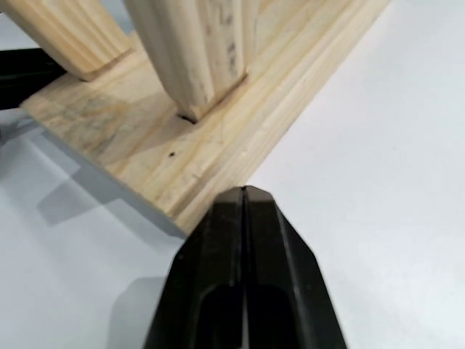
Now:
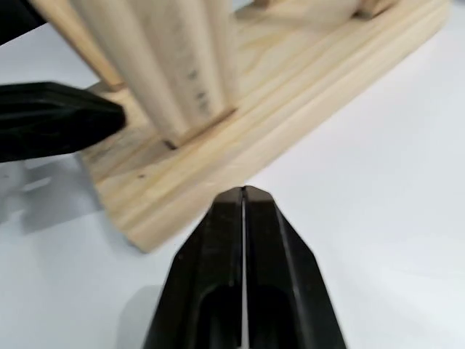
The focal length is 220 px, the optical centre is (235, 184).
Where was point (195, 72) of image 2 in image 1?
moved
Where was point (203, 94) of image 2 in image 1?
moved
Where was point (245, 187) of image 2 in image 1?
on the gripper
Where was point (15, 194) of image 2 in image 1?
out of view
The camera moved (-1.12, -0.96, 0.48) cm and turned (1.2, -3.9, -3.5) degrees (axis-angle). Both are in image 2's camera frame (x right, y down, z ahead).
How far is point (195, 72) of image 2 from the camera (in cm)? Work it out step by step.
Match in image 1: it moved, so can't triangulate
Estimated depth: about 8.3 cm
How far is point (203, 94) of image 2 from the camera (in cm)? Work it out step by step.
Match in image 1: it moved, so can't triangulate
Estimated depth: about 9.2 cm
